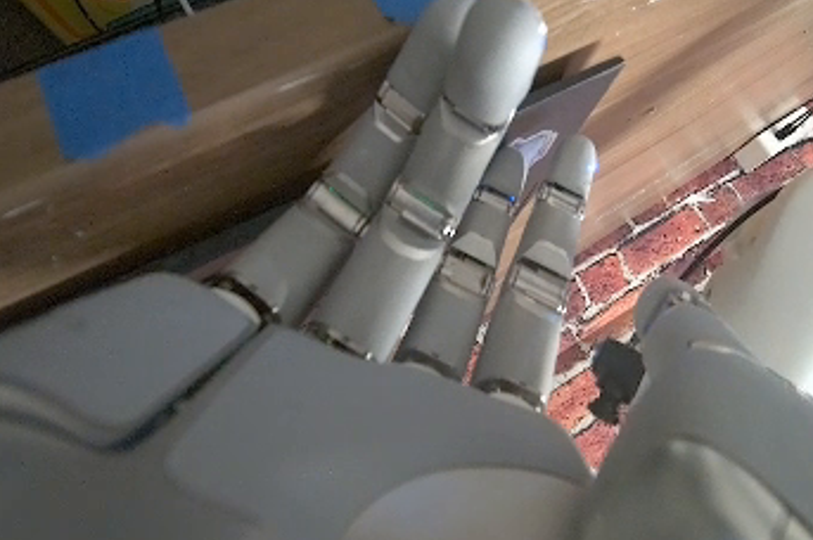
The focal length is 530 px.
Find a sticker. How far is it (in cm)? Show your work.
Position in the image: (112, 93)
Endpoints: (95, 49), (127, 135)
Size in pixels = √((127 - 95)² + (135 - 49)²) = 92 px
Real size ≈ 1.8 cm
Distance = focal length · real size / size in pixels = 530 · 1.8 / 92 = 10.4 cm
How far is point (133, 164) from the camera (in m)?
0.100
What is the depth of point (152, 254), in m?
0.130
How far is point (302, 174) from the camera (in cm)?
13.9
